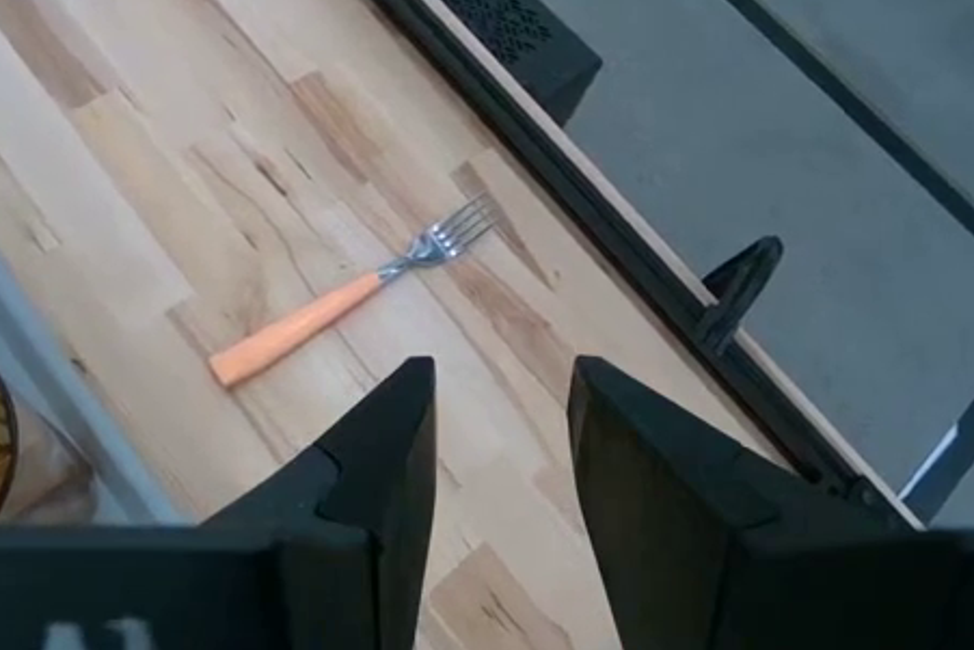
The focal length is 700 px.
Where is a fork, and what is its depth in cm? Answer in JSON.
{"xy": [441, 242], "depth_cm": 45.7}
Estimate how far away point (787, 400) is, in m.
0.44
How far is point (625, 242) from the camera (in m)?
0.47
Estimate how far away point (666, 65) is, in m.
1.71
